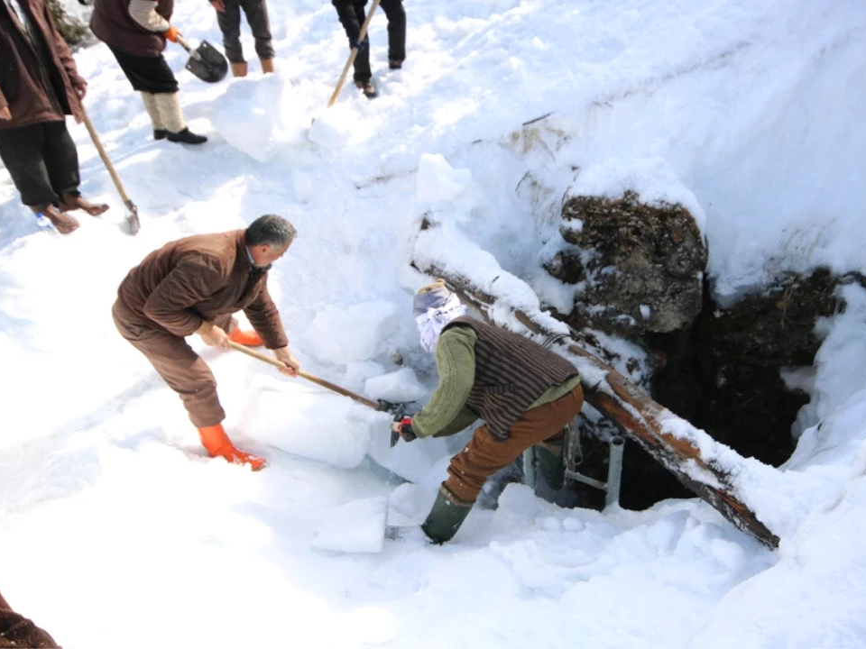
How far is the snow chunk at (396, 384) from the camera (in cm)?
402.7
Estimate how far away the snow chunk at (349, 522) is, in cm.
311.1
